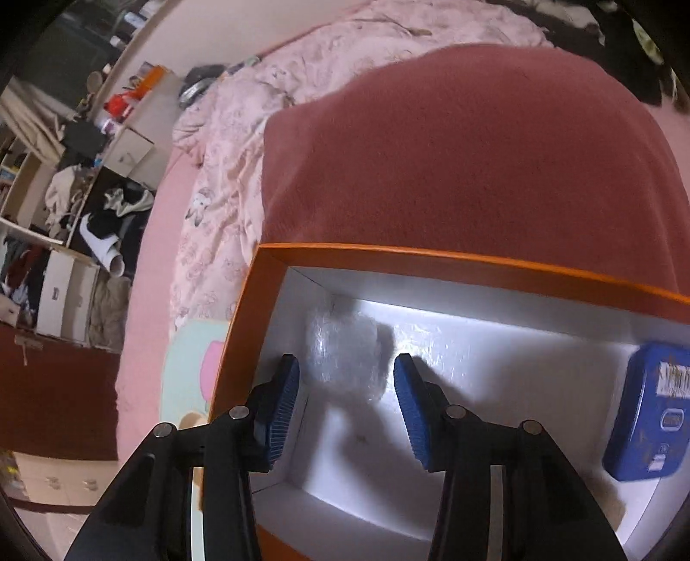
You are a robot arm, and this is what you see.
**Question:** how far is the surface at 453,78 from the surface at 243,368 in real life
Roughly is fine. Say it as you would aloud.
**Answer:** One hundred sixty-three millimetres

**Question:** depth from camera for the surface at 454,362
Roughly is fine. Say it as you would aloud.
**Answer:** One hundred eleven millimetres

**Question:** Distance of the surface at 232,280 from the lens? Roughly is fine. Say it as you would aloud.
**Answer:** Three hundred sixty-six millimetres

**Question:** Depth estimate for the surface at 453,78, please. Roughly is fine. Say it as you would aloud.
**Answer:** Eighty-nine millimetres

